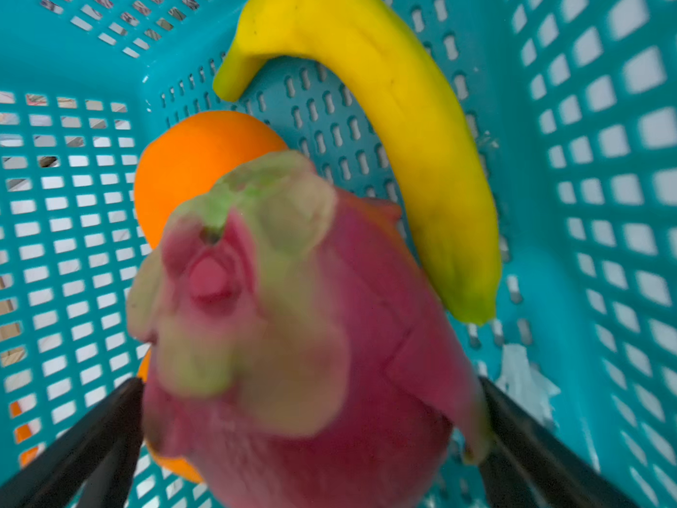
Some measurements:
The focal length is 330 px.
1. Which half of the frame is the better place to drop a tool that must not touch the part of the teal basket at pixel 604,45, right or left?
left
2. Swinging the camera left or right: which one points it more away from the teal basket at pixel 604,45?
left
